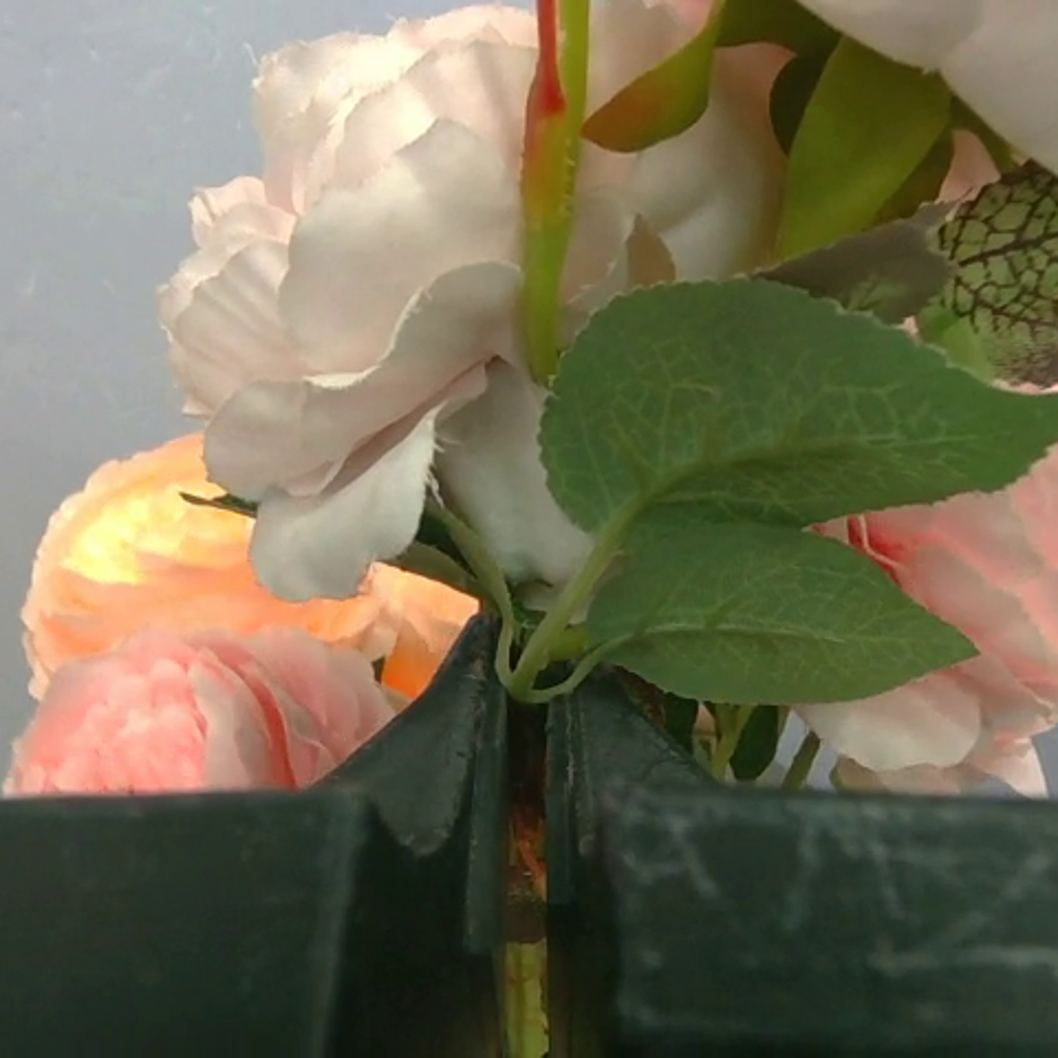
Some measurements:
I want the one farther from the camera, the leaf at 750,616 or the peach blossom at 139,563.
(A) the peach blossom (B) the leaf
(A)
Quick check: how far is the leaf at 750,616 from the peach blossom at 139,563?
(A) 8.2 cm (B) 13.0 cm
(B)
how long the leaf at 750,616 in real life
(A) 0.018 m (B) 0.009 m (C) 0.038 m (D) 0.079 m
(C)
